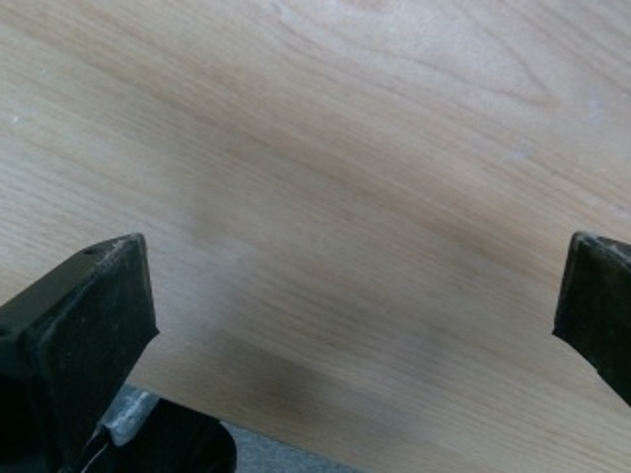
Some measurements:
Prompt: how far between the spot at pixel [582, 263] and the spot at pixel [419, 129]
Use mm. Roughly is fine.
Response: 48 mm

Prompt: Estimate the true distance between the spot at pixel [533, 62] and the spot at pixel [259, 243]. Use mm. Roughly is fine.
Response: 81 mm

Prompt: am i right that the spot at pixel [549, 393] is further from camera than the spot at pixel [458, 60]
Response: yes

Prompt: What depth would a depth sensor at the camera report for the spot at pixel [419, 129] (mm)? Roughly is fine.
Response: 106 mm

Prompt: How far does the spot at pixel [458, 60] sit from the spot at pixel [36, 227] (mm)? Roughly is fine.
Response: 115 mm

Prompt: Estimate the camera's range to the spot at pixel [533, 62]. Use mm. Roughly is fine.
Response: 100 mm

Prompt: The spot at pixel [36, 227] or the spot at pixel [582, 263], farther from camera?
Response: the spot at pixel [36, 227]

